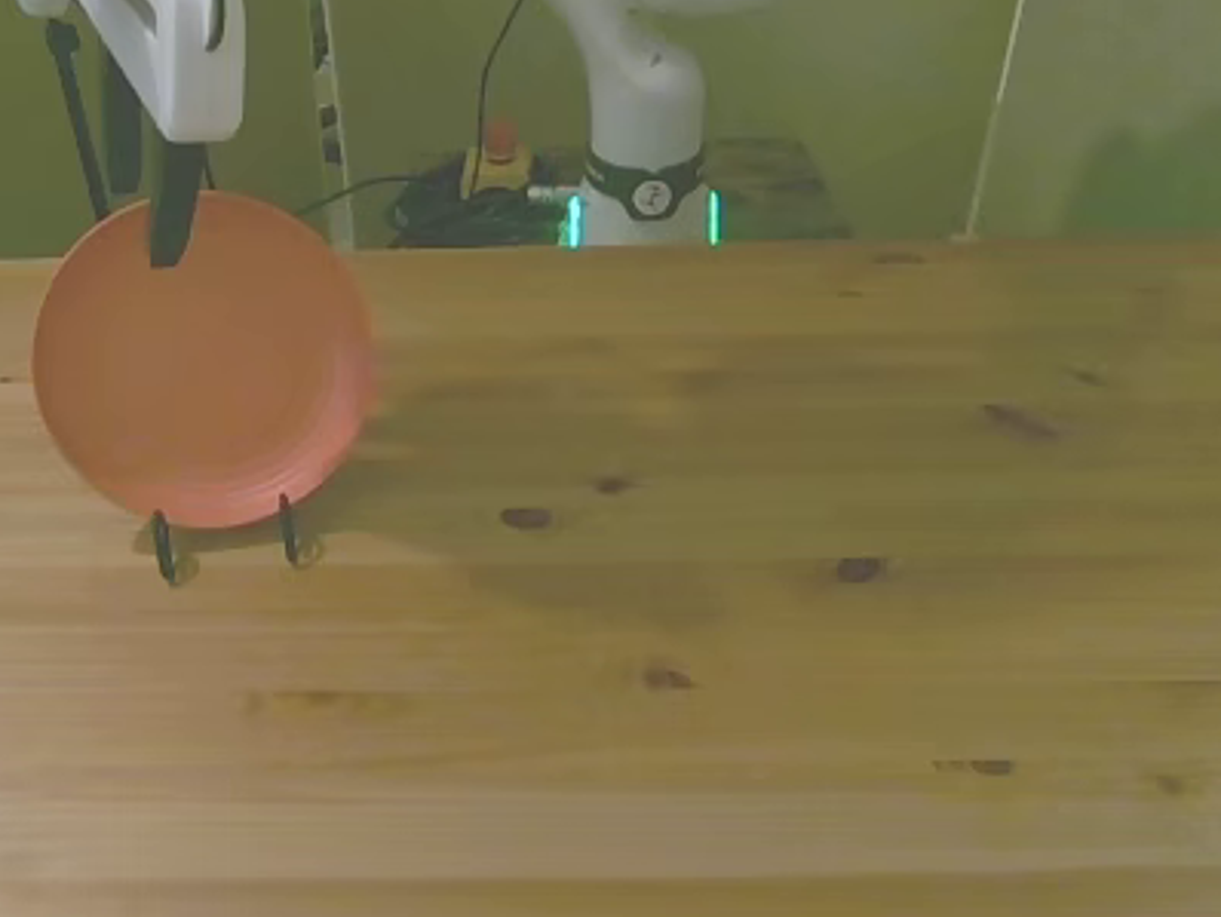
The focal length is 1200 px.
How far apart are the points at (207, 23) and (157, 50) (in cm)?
3.6
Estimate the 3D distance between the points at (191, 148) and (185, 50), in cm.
7.8
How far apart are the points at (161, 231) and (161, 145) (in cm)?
5.6
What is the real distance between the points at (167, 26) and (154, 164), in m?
0.094
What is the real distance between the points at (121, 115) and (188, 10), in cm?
17.4
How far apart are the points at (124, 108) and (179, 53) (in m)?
0.164
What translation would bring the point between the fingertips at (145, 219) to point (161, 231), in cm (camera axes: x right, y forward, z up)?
2.2, -5.1, -1.1
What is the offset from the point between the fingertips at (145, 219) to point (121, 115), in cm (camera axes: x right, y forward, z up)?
-1.4, 0.0, 6.0
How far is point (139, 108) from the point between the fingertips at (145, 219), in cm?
6.4
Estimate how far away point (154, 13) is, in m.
0.555
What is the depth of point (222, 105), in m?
0.552
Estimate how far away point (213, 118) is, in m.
0.553
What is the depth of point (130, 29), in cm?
58.7
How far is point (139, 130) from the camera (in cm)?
69.3
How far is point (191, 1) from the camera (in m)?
0.527
